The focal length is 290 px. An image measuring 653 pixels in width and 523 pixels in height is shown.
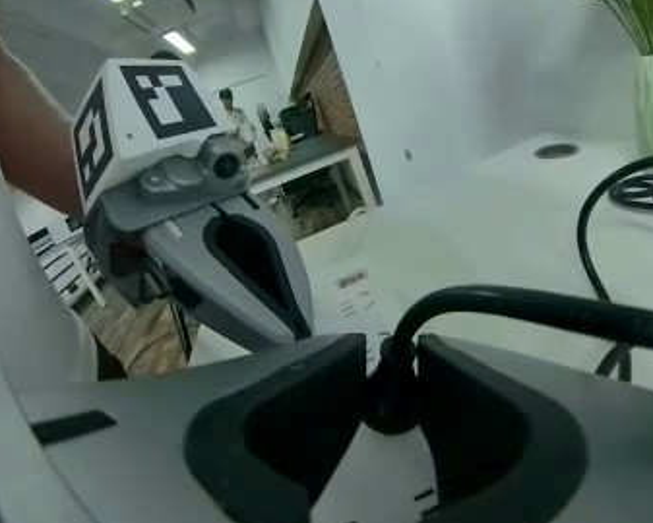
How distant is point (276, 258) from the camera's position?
0.19 metres

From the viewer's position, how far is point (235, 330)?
0.17m

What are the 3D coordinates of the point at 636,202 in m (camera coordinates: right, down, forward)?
(0.263, -0.035, 0.161)

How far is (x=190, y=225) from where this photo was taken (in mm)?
170

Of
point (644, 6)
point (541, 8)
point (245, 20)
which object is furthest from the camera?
point (245, 20)

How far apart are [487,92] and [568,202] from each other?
0.42 m

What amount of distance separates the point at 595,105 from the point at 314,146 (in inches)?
64.51

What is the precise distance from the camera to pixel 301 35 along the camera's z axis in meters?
1.58

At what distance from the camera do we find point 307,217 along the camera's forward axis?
2.96 m

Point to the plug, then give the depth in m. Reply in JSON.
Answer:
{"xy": [390, 398], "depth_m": 0.114}

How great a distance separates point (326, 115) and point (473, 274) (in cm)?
288.1

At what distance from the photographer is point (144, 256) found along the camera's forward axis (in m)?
0.18

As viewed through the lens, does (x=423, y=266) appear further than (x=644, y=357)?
Yes

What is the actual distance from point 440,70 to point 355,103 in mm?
399

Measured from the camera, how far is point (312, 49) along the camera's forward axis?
192.6cm

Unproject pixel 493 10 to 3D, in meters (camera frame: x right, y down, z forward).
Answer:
(0.292, -0.460, 0.352)

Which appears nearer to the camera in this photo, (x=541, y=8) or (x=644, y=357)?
(x=644, y=357)

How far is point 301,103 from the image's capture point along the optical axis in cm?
326.2
